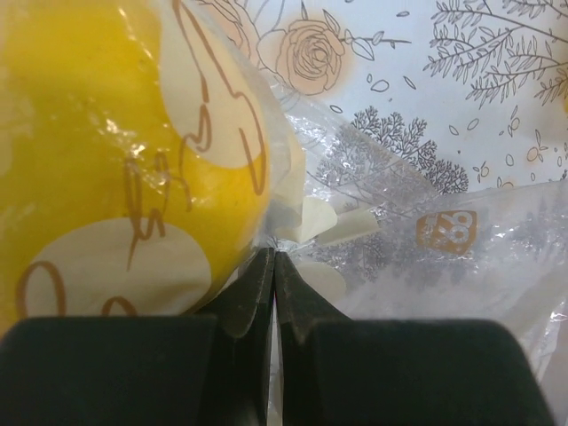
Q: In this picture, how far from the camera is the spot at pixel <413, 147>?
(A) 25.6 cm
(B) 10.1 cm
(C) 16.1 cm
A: (C) 16.1 cm
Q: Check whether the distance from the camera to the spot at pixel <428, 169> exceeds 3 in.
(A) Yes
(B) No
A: (A) Yes
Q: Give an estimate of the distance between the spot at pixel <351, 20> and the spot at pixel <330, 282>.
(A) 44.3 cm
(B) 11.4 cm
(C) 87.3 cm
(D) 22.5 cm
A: (B) 11.4 cm
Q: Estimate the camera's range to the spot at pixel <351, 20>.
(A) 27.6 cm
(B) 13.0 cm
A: (B) 13.0 cm
